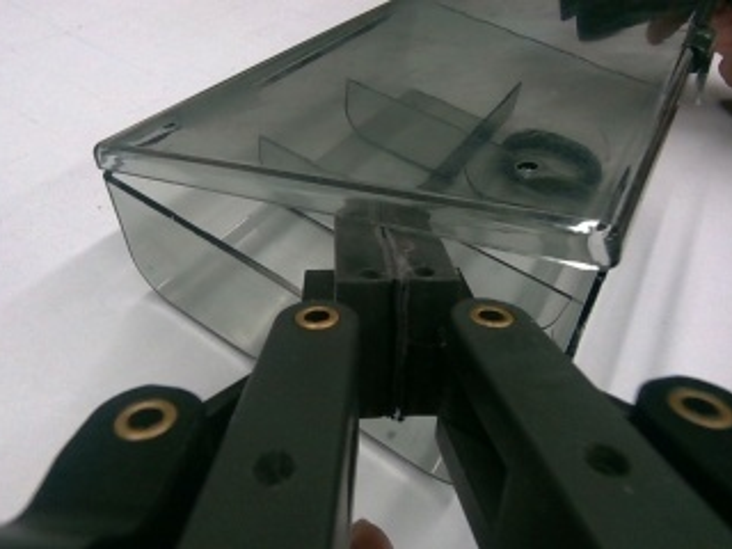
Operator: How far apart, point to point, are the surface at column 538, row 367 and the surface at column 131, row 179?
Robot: approx. 117 mm
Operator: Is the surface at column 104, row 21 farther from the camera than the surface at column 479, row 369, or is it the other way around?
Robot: the surface at column 104, row 21
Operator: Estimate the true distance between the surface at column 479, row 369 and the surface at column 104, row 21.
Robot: approx. 307 mm
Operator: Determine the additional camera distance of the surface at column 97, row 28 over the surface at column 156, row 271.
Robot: approx. 122 mm
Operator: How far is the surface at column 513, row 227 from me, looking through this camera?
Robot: approx. 99 mm
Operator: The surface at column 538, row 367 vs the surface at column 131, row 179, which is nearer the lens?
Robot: the surface at column 538, row 367
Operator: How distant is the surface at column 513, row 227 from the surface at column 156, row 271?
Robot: approx. 104 mm
